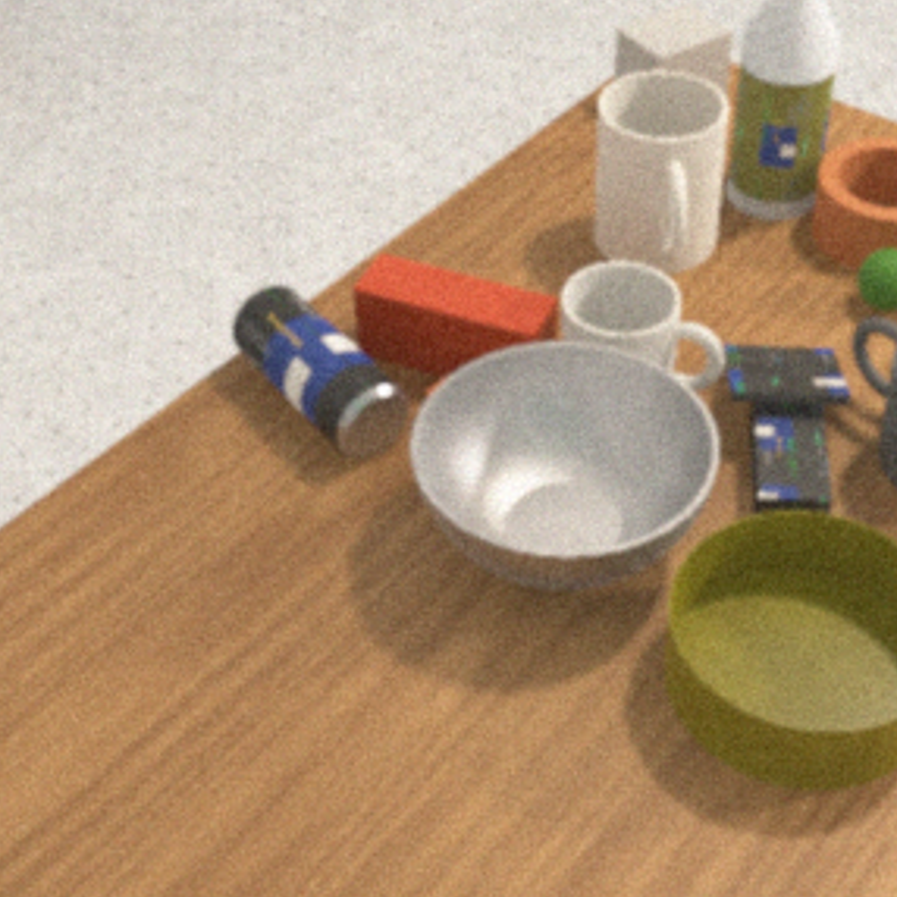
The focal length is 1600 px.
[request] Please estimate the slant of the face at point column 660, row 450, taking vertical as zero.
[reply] 34°
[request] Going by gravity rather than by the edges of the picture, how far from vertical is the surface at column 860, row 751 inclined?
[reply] 1°
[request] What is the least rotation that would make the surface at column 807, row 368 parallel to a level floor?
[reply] 23°
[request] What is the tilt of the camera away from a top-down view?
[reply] 46°
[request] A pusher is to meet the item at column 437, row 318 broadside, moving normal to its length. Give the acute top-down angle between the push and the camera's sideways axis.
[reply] 64°
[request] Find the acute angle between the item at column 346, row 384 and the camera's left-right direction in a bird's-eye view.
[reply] 54°
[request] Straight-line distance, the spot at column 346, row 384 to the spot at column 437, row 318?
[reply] 8.3 cm
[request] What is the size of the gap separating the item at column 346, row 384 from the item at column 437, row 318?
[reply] 1.7 cm
